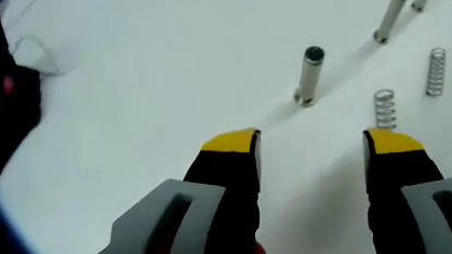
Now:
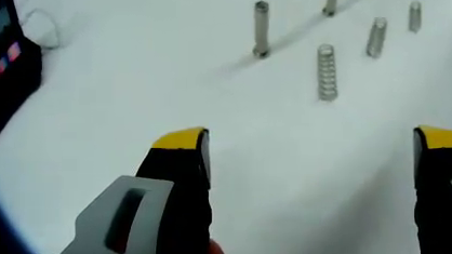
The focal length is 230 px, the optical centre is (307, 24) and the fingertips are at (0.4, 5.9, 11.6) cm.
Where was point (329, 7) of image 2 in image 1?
[382, 32]
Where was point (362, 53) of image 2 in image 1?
[422, 92]
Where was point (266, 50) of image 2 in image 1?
[312, 97]
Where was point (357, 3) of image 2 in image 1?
[410, 25]
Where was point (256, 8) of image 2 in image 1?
[306, 57]
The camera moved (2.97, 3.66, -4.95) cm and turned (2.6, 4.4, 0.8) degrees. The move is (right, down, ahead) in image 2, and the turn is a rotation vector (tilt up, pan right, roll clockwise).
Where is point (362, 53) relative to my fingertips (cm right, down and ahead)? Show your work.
Match in image 1: (422, 92)
Lens distortion: too large to triangulate
Depth: about 23.1 cm
Right of the camera: about 5.7 cm
Down from the camera: about 3.0 cm
Offset = (right, down, depth) - fingertips = (5.7, 3.0, 23.1) - (0.4, 5.9, 11.6) = (5.3, -2.9, 11.5) cm
Would the fingertips close on that exact spot? no
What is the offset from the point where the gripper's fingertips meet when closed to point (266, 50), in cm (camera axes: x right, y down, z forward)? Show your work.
Match in image 1: (312, 97)
Lens distortion: small
Corrected for the turn = (312, 97) rotated by (-2.6, -4.4, -0.8) degrees = (295, 109)
Shift in y = 109 - 50 = 59 px
Pixels from centre = 109 - 24 = 85 px
Depth = (focal length * move down - pixels from centre * move ahead) / shift = (230 * 3.66 - 85 * (-4.95)) / 59 = (841.8 - (-420.75)) / 59 = 1262.55 / 59 = 21.4 cm
Right of the camera = (x - centre x) * depth / focal length = (266 - 307) * 21.4 / 230 = -3.8 cm
Down from the camera = (y - centre y) * depth / focal length = (50 - 24) * 21.4 / 230 = 2.4 cm
Offset = (right, down, depth) - fingertips = (-3.8, 2.4, 21.4) - (0.4, 5.9, 11.6) = (-4.2, -3.5, 9.8) cm
Would the fingertips close on that exact spot? no
